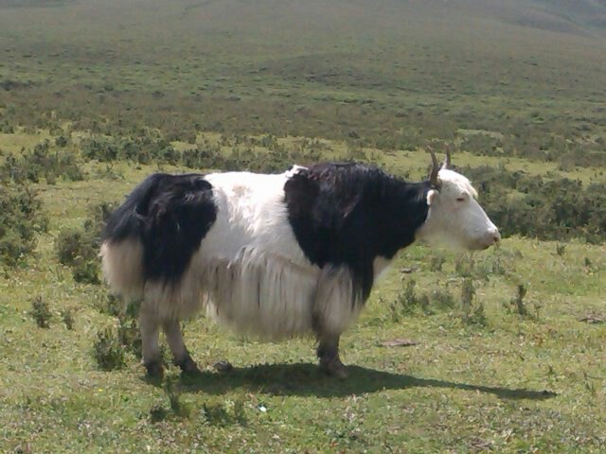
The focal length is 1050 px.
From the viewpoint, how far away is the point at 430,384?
8.20 meters

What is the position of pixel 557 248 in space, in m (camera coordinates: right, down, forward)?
(3.81, 0.32, 15.80)

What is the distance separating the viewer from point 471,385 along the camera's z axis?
329 inches

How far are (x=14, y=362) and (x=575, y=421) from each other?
425 cm

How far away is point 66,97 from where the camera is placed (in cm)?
4819

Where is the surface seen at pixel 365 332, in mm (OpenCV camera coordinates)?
(623, 1060, 10578)

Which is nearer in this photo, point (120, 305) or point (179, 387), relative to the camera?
point (179, 387)

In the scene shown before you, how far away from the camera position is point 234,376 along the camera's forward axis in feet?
27.1

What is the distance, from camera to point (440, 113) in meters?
58.8

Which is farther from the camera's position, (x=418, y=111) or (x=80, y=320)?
(x=418, y=111)

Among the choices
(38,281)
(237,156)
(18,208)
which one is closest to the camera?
(38,281)

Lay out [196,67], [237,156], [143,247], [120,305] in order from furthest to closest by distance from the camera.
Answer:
[196,67]
[237,156]
[120,305]
[143,247]

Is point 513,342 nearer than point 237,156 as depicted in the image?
Yes

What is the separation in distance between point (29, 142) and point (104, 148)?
3.10 metres

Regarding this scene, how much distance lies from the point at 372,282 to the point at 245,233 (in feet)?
3.88

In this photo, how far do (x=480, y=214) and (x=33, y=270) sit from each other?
5.74 m

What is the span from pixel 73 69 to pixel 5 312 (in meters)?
64.1

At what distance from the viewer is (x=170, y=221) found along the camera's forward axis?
8.02 meters

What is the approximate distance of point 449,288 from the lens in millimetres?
12945

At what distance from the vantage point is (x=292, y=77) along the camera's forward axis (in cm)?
7531

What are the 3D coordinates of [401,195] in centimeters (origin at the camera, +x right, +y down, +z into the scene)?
(81, -26, 862)

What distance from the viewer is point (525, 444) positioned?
6.79 m

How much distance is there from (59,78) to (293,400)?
60.3 metres
